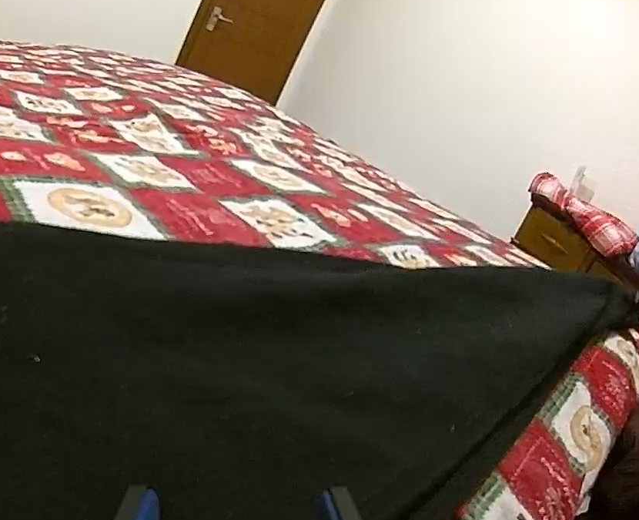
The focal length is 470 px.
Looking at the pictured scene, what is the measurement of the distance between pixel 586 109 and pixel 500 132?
0.499 m

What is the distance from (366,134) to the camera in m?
2.855

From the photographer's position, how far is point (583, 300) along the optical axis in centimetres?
45.2

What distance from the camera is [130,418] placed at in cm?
12.0

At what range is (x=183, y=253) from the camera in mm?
202

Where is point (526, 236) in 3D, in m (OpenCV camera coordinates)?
(0.842, -0.133, 1.790)

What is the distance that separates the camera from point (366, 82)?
287.0 cm

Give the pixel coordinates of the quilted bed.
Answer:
[111,162]

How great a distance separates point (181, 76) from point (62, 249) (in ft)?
3.941

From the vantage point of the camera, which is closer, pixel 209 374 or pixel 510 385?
pixel 209 374

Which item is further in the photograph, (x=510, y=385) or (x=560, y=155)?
(x=560, y=155)

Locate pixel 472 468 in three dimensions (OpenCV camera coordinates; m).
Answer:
(0.075, 0.092, 0.198)

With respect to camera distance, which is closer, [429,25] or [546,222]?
[546,222]

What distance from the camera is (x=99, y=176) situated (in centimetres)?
30.5

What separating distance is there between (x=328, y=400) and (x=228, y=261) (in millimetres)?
84

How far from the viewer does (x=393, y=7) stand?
9.031 feet

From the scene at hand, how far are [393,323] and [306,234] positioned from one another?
5.84 inches

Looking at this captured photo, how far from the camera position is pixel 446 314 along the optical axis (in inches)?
11.11

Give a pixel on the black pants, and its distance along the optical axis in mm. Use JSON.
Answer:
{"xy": [34, 394], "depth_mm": 107}
